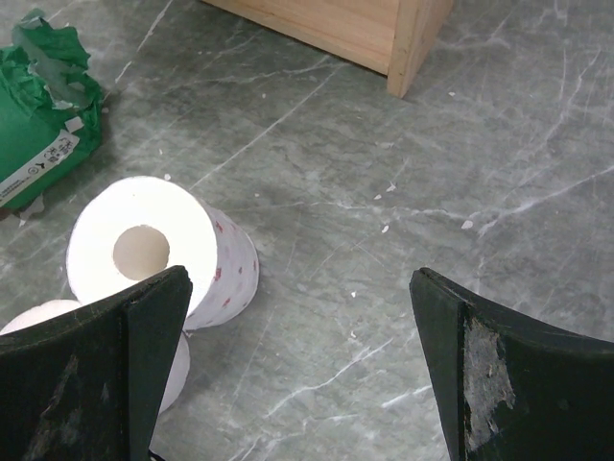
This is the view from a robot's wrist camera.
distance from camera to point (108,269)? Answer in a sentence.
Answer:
The depth of point (108,269) is 0.253 m.
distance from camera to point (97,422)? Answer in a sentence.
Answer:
The depth of point (97,422) is 0.084 m.
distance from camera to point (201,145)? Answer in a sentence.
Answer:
The depth of point (201,145) is 0.390 m.
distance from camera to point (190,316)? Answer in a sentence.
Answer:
The depth of point (190,316) is 0.246 m.
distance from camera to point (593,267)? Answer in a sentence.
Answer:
The depth of point (593,267) is 0.329 m.
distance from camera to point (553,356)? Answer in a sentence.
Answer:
The depth of point (553,356) is 0.065 m.
